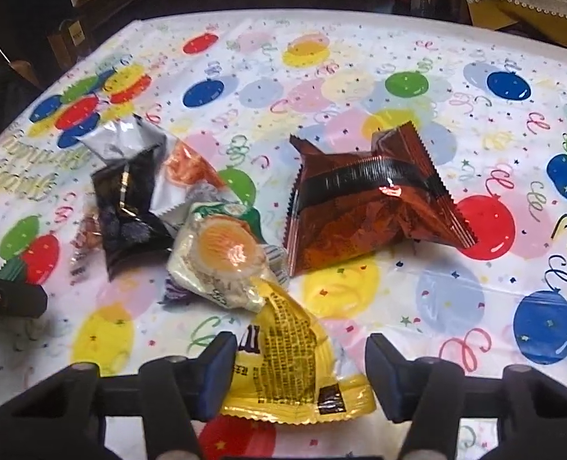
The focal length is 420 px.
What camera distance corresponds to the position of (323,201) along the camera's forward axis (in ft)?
0.713

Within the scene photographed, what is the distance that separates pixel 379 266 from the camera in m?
0.229

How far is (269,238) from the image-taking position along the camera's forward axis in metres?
0.249

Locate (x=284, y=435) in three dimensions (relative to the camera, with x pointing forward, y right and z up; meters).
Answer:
(0.178, 0.000, -0.094)

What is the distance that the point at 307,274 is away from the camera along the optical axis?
23.2 cm

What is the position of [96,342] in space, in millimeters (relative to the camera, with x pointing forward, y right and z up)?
(219, -108, -64)

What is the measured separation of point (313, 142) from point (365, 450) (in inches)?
8.32

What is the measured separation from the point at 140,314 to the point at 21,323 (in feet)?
0.301

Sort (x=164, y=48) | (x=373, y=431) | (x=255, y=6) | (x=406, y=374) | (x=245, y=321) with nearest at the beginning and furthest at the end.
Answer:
(x=406, y=374) < (x=373, y=431) < (x=245, y=321) < (x=164, y=48) < (x=255, y=6)

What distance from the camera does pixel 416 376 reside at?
0.313 feet

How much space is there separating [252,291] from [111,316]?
9.1cm

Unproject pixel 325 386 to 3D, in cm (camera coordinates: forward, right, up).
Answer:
(13.1, 1.4, -5.1)

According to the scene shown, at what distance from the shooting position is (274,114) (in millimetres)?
329

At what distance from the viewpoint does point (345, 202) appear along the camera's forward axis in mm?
211

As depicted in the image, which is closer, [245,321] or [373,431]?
[373,431]

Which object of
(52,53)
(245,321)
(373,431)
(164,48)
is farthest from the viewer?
(52,53)

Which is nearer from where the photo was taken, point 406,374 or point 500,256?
point 406,374

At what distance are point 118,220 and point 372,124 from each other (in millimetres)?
195

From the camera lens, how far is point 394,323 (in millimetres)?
206

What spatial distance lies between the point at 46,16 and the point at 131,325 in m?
2.302

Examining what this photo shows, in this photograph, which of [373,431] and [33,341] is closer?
[373,431]

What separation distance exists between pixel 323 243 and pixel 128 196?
0.114m

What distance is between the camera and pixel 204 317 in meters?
0.222
